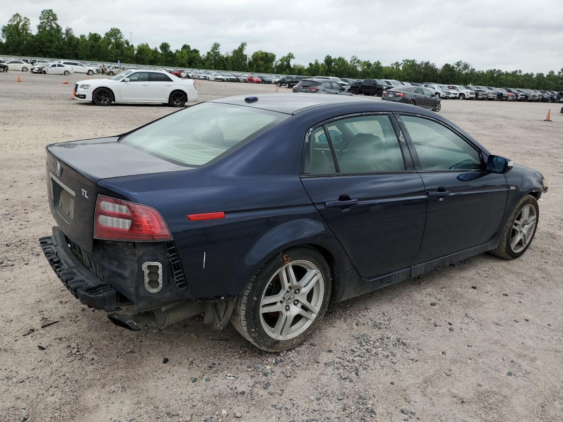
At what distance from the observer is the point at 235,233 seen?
271 centimetres

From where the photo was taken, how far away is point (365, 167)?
3.46 m

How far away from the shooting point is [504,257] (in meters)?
5.00

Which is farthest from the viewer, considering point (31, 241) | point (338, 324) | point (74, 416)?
point (31, 241)

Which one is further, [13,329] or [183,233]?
[13,329]

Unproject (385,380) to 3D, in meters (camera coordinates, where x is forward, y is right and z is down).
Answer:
(2.98, 0.64, 1.04)

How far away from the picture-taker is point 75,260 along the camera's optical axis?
3.08m

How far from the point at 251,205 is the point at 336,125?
1.00 metres

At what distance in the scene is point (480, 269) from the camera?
4.81m

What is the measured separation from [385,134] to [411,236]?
0.80 metres

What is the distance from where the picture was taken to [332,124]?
337cm

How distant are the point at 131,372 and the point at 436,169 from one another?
8.90ft

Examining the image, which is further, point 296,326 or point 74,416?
point 296,326

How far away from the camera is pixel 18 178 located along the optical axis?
23.0ft

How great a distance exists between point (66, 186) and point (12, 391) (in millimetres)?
1211

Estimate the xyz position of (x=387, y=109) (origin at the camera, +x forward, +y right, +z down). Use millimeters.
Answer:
(3729, 816, -782)

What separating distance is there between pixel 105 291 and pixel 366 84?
43.0m

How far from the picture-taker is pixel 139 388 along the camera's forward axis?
2.78 meters

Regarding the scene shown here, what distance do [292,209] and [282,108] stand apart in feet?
2.89

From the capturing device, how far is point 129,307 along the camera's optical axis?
270 centimetres

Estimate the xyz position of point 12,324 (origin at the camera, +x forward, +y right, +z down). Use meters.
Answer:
(3.33, -1.86, 0.78)

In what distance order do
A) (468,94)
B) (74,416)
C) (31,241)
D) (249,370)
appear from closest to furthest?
(74,416), (249,370), (31,241), (468,94)
